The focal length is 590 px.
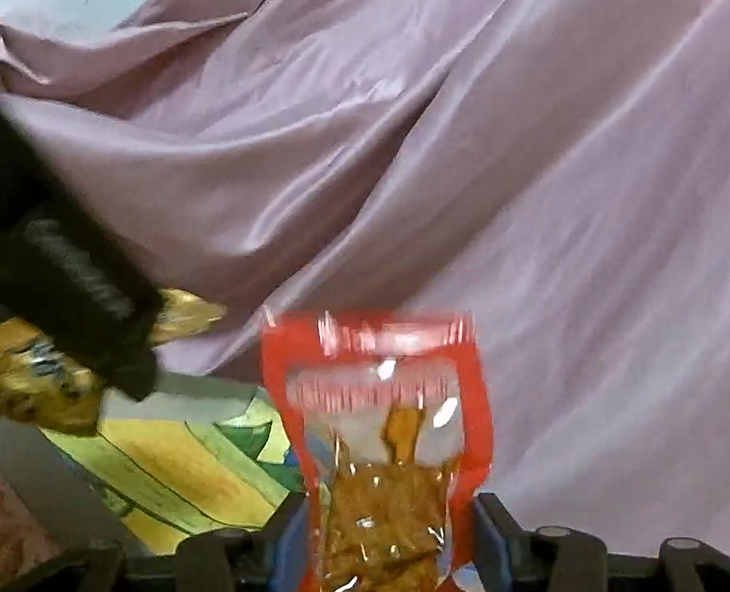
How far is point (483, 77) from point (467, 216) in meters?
0.14

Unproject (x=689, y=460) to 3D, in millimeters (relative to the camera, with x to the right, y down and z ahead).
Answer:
(254, 124, 399)

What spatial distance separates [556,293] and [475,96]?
0.18 meters

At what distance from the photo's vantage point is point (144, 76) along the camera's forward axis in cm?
53.4

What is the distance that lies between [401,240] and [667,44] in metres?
0.36

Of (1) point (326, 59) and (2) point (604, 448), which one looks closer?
(2) point (604, 448)

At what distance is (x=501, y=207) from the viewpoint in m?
0.54

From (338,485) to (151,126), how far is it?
1.626 ft

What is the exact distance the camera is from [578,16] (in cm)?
44.8

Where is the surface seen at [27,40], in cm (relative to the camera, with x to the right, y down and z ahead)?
(-32.3, -25.5, 46.3)

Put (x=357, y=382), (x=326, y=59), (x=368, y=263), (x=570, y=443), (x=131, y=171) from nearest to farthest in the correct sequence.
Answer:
(x=357, y=382) → (x=131, y=171) → (x=570, y=443) → (x=368, y=263) → (x=326, y=59)

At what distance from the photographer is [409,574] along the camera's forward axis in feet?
0.40

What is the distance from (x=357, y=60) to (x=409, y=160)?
150 mm

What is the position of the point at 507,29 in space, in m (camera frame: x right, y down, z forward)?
(0.113, -0.222, 0.440)

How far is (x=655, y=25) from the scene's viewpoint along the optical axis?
0.50 meters

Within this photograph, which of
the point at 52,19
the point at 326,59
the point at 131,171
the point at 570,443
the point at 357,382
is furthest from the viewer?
the point at 52,19

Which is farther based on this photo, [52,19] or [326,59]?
[52,19]

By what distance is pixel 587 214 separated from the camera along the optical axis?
510 millimetres

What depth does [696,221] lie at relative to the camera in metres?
0.43

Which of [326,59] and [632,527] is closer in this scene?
[632,527]

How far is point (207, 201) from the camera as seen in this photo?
1.380 ft

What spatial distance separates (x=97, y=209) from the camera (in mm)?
403

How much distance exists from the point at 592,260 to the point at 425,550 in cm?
41.5
